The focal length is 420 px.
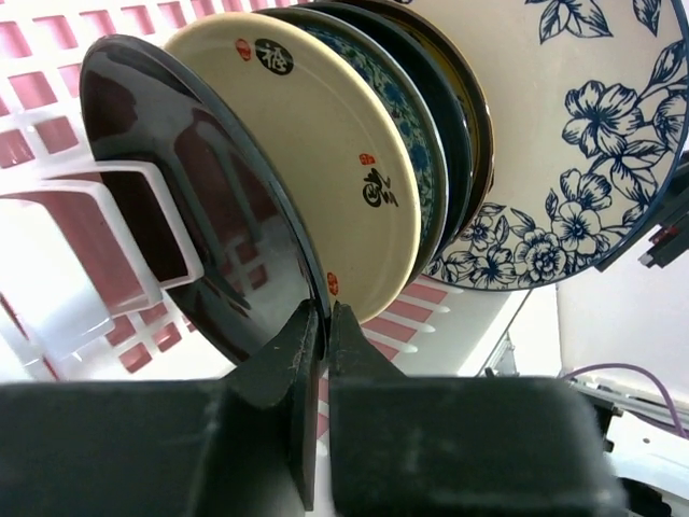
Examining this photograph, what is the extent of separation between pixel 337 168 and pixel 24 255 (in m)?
0.120

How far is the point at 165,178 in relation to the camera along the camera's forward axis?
17.9 cm

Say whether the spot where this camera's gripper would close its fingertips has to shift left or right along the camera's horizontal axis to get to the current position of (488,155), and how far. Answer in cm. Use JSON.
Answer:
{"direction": "right", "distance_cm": 7.5}

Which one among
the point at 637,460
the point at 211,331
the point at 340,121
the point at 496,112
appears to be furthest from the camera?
the point at 637,460

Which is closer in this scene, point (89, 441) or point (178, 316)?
point (89, 441)

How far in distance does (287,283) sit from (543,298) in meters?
0.689

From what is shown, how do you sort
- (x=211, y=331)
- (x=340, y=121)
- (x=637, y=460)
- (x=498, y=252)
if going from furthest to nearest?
1. (x=637, y=460)
2. (x=498, y=252)
3. (x=211, y=331)
4. (x=340, y=121)

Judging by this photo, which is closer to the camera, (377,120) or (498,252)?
(377,120)

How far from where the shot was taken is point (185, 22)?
232mm

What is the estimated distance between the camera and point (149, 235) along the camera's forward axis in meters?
0.195

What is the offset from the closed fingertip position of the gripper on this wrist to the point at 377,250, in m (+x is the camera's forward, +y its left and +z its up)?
(0.022, -0.018, 0.022)

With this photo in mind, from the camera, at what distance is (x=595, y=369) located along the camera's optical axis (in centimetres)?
81.6

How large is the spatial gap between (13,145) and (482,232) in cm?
25.4

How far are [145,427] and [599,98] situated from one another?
0.233 m

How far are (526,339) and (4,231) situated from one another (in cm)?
71.8

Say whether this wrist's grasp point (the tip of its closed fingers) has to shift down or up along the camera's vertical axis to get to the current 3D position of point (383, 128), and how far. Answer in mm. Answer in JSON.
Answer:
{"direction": "up", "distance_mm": 63}

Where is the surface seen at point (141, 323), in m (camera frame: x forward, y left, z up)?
(0.231, 0.114, -0.035)

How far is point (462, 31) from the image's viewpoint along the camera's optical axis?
0.222 m

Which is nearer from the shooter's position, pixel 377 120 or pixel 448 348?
pixel 377 120

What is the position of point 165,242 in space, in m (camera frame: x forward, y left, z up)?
(0.194, 0.085, 0.008)

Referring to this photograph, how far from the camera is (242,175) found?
0.486ft

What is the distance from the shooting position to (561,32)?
19.5 cm

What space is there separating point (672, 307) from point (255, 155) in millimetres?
778

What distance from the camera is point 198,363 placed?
25.9 centimetres

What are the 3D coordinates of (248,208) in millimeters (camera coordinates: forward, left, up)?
(158, 38, 19)

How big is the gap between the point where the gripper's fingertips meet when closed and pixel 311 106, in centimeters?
7.4

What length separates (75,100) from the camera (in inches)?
7.77
